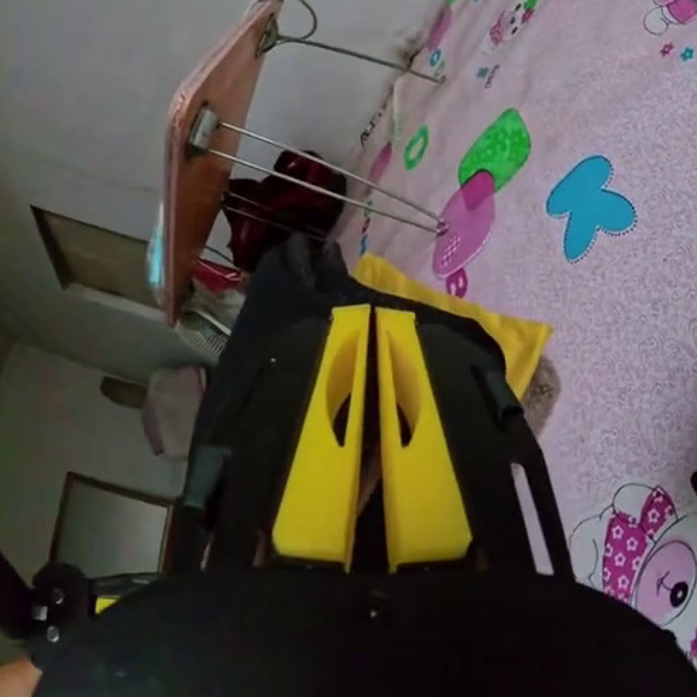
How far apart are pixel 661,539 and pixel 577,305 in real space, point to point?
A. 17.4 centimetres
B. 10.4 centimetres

A

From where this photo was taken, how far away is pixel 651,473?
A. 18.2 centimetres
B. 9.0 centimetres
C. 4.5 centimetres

A

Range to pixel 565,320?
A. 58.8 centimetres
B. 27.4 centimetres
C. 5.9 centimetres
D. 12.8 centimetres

B

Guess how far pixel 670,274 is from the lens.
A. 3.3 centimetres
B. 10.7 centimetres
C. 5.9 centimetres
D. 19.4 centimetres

D

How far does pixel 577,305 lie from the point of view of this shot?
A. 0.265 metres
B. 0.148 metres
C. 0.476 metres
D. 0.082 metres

A

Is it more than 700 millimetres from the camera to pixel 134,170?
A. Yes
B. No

A

